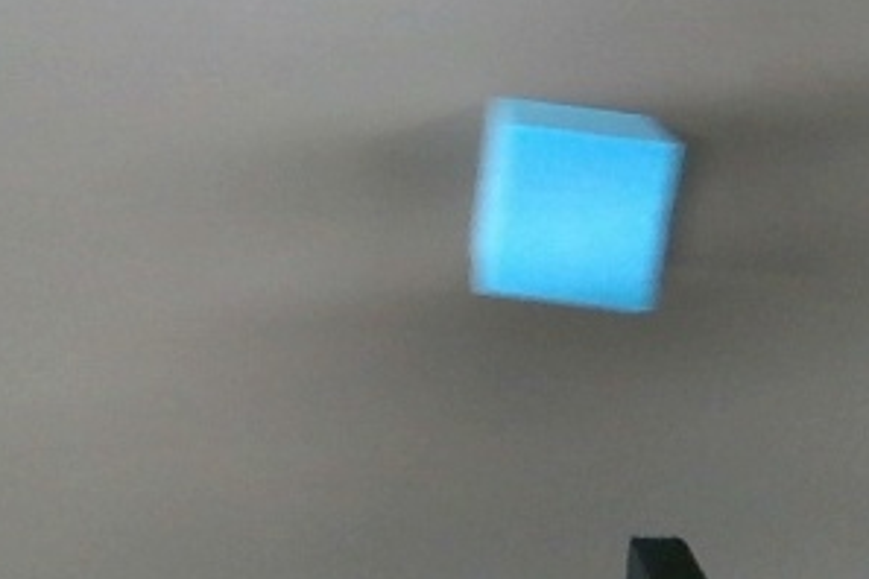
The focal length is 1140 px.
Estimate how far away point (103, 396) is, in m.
0.475
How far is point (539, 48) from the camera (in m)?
0.437
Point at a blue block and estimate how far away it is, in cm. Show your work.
Pixel: (577, 182)
Edges: (563, 303), (587, 109)
Size in the image = √((587 - 563)² + (303 - 109)²) = 195 px
Physical size ≈ 7.3 cm
Distance = focal length · physical size / size in the image = 1140 · 7.3 / 195 = 42.7 cm
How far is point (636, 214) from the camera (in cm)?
41.3
